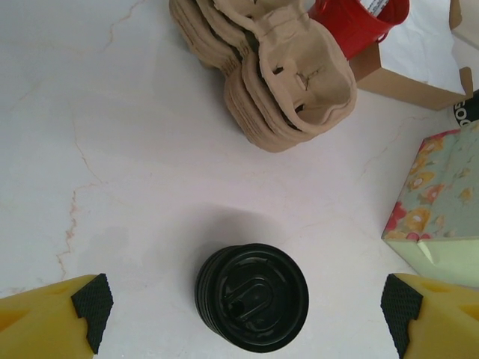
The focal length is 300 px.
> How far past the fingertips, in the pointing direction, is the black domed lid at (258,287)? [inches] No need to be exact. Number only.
6
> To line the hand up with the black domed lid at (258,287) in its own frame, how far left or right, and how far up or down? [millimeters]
right by 16 / down by 148
